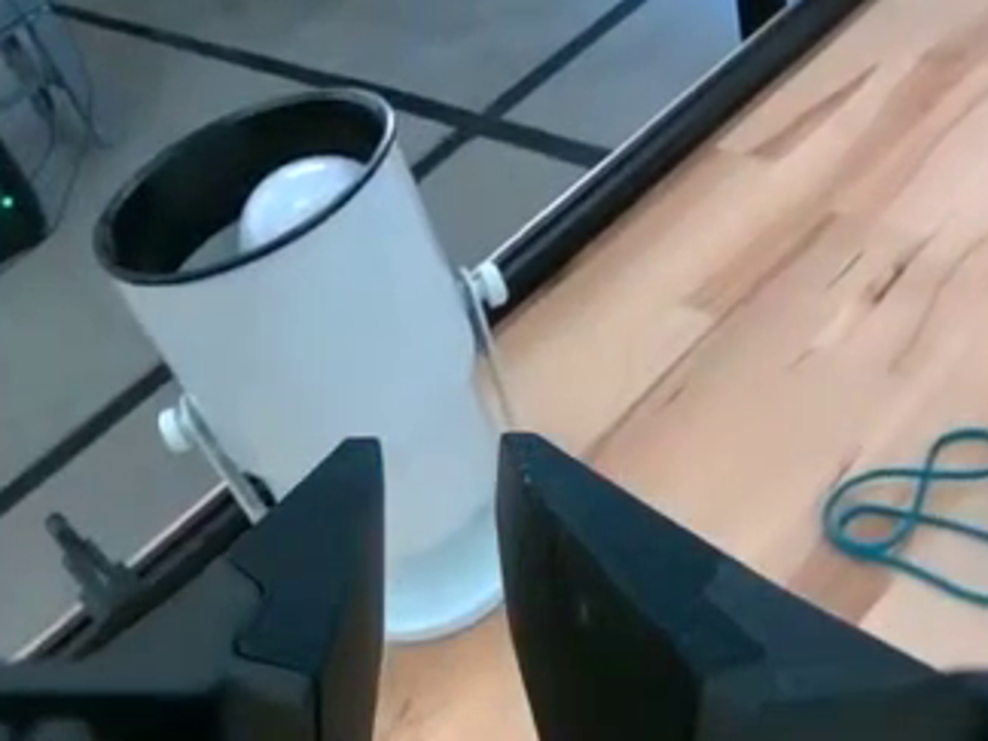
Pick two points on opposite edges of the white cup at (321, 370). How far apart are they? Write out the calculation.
Real size ≈ 21.4 cm
Edge pixels: (219, 121), (430, 634)
Size in the image = √((430 − 219)² + (634 − 121)²) = 555 px
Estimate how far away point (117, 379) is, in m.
2.181
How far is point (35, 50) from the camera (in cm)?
316.3
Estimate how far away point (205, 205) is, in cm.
36.4
